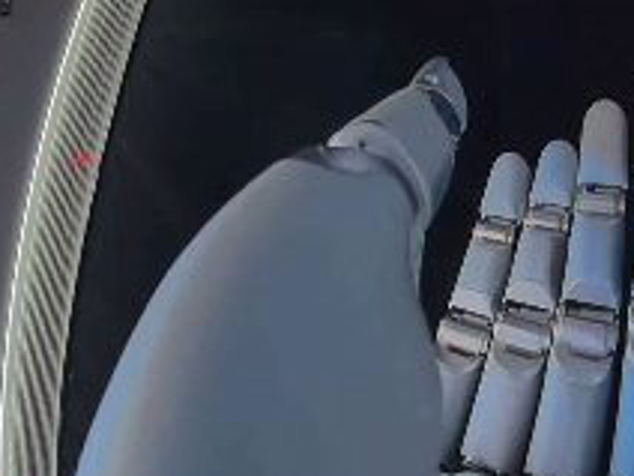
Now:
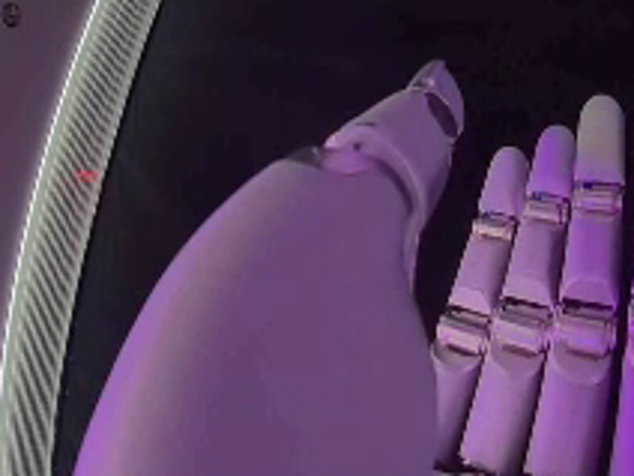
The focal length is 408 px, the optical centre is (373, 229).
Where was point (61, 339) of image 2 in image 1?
[63, 326]
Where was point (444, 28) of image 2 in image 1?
[439, 7]
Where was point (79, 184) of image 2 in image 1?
[75, 170]
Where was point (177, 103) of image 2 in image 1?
[172, 85]
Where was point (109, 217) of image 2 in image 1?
[106, 201]
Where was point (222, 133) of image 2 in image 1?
[218, 113]
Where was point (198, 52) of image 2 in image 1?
[192, 33]
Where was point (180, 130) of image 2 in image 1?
[176, 111]
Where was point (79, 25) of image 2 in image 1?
[71, 11]
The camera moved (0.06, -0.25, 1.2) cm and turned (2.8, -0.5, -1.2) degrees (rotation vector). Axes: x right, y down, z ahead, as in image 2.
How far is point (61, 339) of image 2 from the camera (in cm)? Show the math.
Same point in image 1: (63, 326)
Lens distortion: too large to triangulate
Depth by eye ≈ 108.2 cm
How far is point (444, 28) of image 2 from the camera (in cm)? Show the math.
Same point in image 1: (439, 7)
Lens distortion: too large to triangulate
Depth by eye ≈ 78.1 cm
